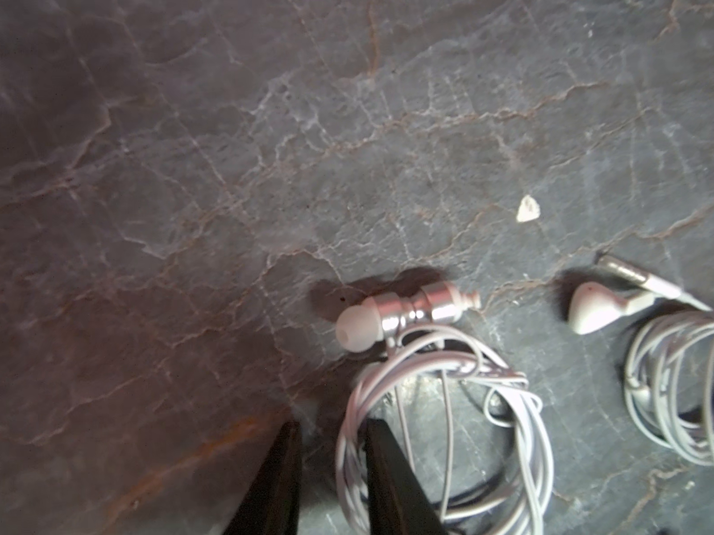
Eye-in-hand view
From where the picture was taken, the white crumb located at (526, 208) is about 10.8 centimeters away.
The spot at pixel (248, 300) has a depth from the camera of 9.1 centimeters.
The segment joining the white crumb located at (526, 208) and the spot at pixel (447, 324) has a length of 4.8 centimeters.
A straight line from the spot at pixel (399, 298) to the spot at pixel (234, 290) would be 5.1 centimeters long.
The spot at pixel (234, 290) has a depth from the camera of 9.0 centimeters.
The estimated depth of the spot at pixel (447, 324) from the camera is 9.6 centimeters.
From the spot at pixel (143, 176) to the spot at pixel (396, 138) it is 7.7 centimeters.
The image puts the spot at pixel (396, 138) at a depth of 9.6 centimeters.
